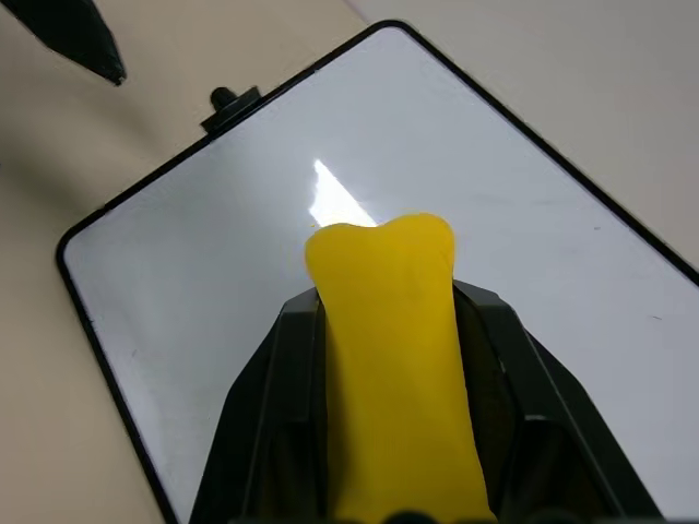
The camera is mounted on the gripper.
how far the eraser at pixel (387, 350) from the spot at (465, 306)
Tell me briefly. I'd say 0.02m.
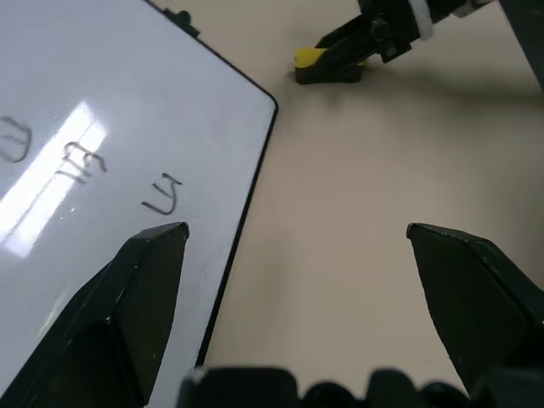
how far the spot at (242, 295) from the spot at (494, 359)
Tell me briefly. I'd say 0.15m.
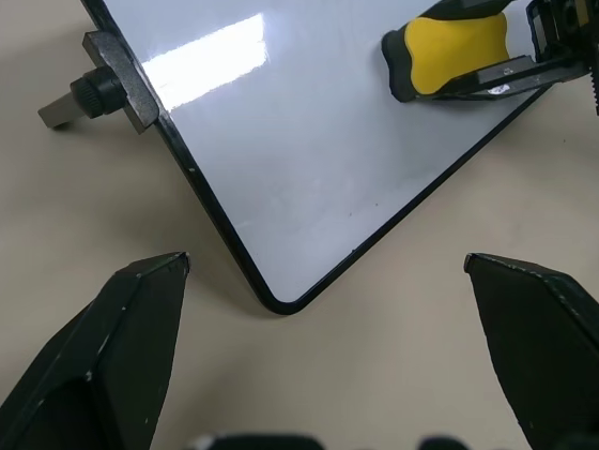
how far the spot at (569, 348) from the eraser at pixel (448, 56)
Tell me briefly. I'd say 0.15m.
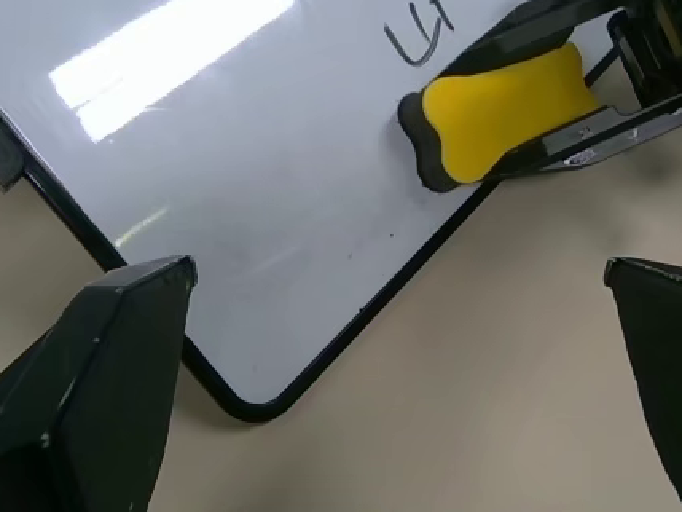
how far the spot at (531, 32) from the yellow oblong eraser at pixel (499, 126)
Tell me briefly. I'd say 0.03m.
